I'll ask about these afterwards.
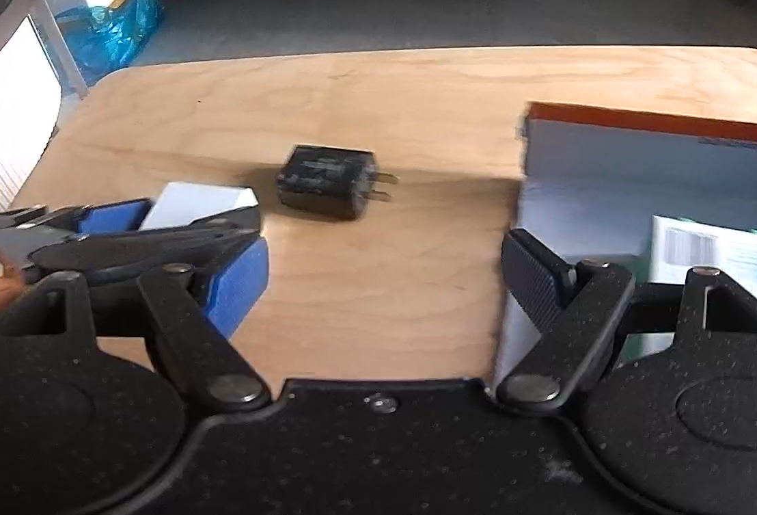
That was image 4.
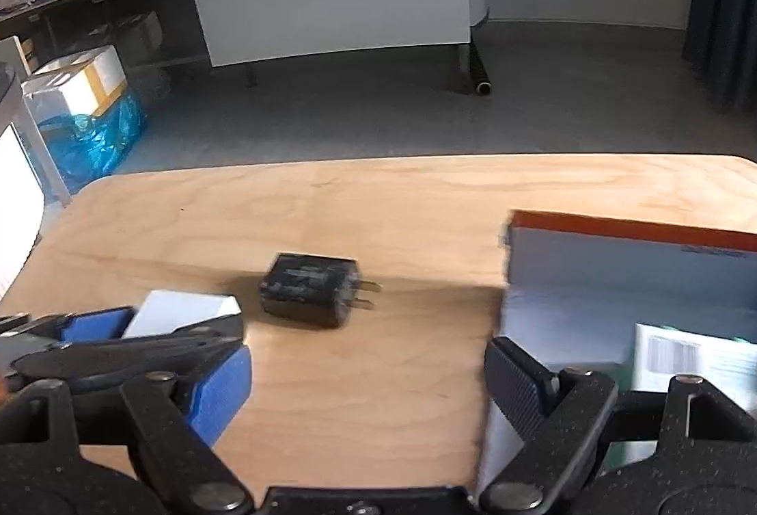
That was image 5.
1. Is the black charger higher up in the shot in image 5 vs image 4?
no
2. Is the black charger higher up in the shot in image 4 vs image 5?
yes
